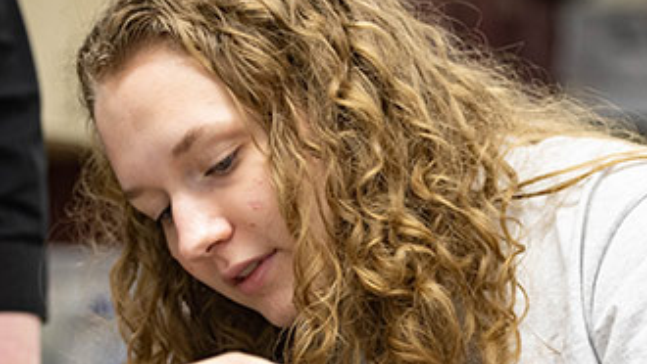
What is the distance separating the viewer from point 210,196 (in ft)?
3.49

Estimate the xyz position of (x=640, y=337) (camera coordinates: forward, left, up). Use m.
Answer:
(1.01, -0.19, -0.10)

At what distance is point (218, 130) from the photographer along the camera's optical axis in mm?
1057

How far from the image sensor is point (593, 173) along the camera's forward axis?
3.68ft

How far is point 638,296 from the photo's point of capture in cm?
103

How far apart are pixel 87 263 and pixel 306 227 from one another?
375 mm

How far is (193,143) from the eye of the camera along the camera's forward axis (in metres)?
1.05

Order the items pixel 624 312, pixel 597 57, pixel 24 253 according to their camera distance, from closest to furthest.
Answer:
pixel 624 312
pixel 24 253
pixel 597 57

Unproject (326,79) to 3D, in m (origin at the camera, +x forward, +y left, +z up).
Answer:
(1.10, 0.00, 0.07)

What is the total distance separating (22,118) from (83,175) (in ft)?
0.84

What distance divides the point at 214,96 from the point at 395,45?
0.15m

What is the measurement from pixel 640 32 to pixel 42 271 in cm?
451

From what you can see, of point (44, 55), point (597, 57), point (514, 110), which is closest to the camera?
point (514, 110)

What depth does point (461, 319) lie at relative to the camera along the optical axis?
1.11m

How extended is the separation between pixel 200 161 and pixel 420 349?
19 centimetres

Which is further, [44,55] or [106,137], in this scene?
[44,55]

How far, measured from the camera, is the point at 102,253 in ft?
4.42

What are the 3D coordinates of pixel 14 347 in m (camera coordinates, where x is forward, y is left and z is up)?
(1.53, 0.29, -0.15)

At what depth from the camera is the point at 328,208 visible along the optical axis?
1.08 metres

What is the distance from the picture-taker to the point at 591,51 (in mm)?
5893

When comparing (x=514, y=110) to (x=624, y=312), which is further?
(x=514, y=110)

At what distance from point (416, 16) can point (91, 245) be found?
33 centimetres

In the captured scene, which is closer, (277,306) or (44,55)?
(277,306)
